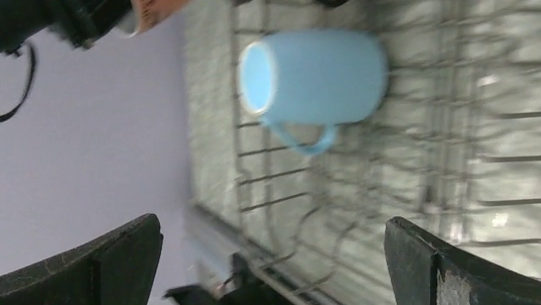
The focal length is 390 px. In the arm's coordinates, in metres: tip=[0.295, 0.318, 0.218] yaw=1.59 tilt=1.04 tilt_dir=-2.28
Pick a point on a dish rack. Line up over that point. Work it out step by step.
Dish rack: at (476, 150)
Spot straight below the gripper: (512, 153)
Gap right in the picture ≈ -0.026 m
Gap up in the picture ≈ -0.002 m
Picture right, in the arm's axes = (cos(yaw), sin(yaw)) = (cos(1.59), sin(1.59)) = (-0.019, 1.000)
Picture up, in the arm's axes = (-sin(yaw), cos(yaw)) = (-1.000, -0.019)
Move = gap right × picture right + gap up × picture up = -0.026 × (-0.019, 1.000) + (-0.002) × (-1.000, -0.019) = (0.002, -0.026) m
Target = tip + move = (0.295, 0.318) + (0.002, -0.026) = (0.297, 0.292) m
Distance to move = √(0.002² + (-0.026)²) = 0.026 m
Lined up already (within 0.02 m)? 0.026 ≥ 0.02, so no
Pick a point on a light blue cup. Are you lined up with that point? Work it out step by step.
Light blue cup: at (322, 77)
Spot straight below the gripper: (512, 153)
Gap right in the picture ≈ -0.115 m
Gap up in the picture ≈ 0.049 m
Picture right, in the arm's axes = (cos(yaw), sin(yaw)) = (cos(1.59), sin(1.59)) = (-0.019, 1.000)
Picture up, in the arm's axes = (-sin(yaw), cos(yaw)) = (-1.000, -0.019)
Move = gap right × picture right + gap up × picture up = -0.115 × (-0.019, 1.000) + 0.049 × (-1.000, -0.019) = (-0.047, -0.116) m
Target = tip + move = (0.295, 0.318) + (-0.047, -0.116) = (0.248, 0.202) m
Distance to move = √((-0.047)² + (-0.116)²) = 0.125 m
Lined up (within 0.02 m)? 0.125 ≥ 0.02, so no
